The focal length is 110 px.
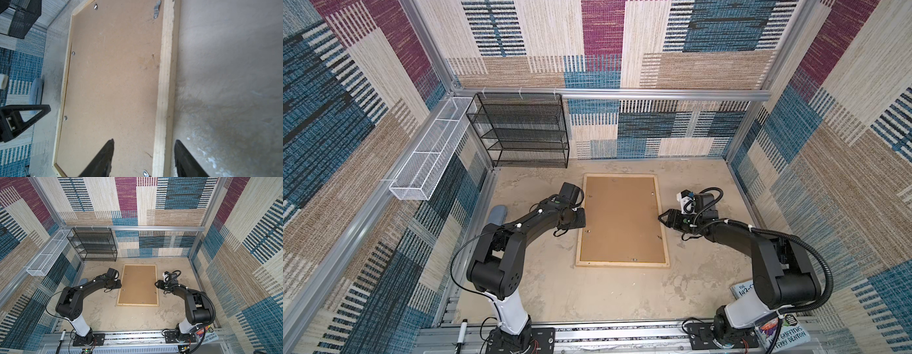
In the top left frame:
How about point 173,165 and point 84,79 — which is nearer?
point 173,165

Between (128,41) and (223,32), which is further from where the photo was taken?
(128,41)

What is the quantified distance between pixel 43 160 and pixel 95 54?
1.537 ft

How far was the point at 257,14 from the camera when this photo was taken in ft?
0.31

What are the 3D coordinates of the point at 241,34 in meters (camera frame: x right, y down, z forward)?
(0.097, -0.049, 0.100)

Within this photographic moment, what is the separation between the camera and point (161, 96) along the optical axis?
0.13 meters

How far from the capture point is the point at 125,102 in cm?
17.6

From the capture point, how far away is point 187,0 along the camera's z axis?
0.13 m

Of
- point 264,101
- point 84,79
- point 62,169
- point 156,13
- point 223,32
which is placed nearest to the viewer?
point 264,101

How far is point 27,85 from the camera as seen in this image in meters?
0.61

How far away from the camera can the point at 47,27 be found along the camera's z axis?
0.64m

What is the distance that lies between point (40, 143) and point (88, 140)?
1.341 ft

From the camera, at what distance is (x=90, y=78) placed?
254 mm

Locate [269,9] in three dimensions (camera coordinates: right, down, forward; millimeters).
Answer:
(112, -65, 90)

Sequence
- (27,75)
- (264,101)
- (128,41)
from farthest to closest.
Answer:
(27,75) > (128,41) > (264,101)

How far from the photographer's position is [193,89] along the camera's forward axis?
12.2cm

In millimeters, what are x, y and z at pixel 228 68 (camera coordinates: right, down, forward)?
(87, -18, 104)

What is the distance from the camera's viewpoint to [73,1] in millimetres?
389

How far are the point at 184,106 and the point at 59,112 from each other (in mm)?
378

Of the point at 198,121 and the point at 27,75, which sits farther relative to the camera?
the point at 27,75

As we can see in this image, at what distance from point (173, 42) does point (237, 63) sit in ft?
0.22

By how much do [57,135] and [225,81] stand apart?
1.419 ft

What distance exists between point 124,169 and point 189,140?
0.11 m
